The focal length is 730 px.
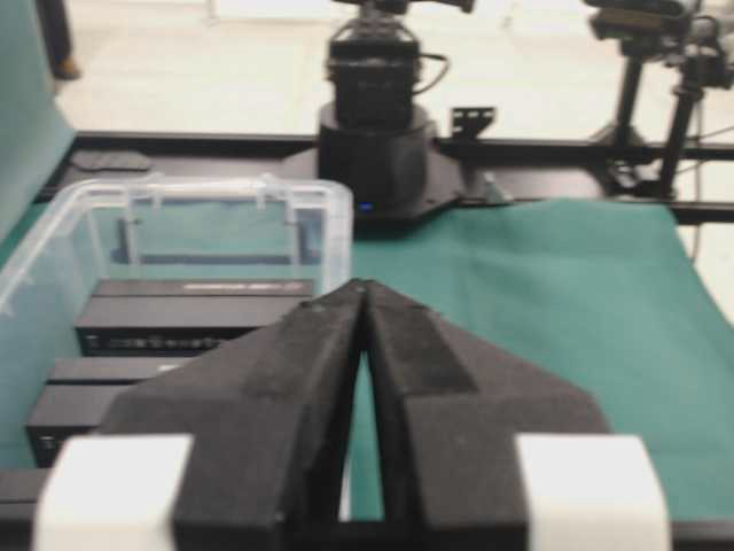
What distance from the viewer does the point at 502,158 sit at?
36.86 inches

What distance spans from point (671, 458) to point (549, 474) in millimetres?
505

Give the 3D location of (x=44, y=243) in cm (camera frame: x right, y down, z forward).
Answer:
(-19.2, -1.6, 44.9)

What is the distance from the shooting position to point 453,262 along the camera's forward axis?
2.431ft

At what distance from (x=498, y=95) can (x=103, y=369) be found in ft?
7.562

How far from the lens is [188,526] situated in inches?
2.60

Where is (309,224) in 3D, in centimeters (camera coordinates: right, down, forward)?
(-3.4, -3.3, 52.8)

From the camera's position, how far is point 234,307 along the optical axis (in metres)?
0.468

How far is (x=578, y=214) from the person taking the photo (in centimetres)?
80.3

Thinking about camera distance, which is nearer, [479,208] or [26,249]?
[26,249]

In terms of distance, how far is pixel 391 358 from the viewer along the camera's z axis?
0.353 ft

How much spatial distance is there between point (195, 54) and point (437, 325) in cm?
293.9

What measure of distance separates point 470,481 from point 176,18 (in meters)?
3.532

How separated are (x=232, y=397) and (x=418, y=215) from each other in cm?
70.4

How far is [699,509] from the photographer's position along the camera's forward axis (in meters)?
0.479

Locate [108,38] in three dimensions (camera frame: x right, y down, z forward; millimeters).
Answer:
(-1030, -964, 3030)

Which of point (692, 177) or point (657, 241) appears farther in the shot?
point (692, 177)

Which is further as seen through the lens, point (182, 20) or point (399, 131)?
point (182, 20)

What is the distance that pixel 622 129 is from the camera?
35.99 inches

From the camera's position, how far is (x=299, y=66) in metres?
2.757

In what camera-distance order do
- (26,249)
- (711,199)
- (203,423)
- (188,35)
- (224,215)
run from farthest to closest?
(188,35) > (711,199) > (224,215) > (26,249) > (203,423)

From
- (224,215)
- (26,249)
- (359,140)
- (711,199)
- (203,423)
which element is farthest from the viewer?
(711,199)

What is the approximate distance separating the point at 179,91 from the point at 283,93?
358 mm
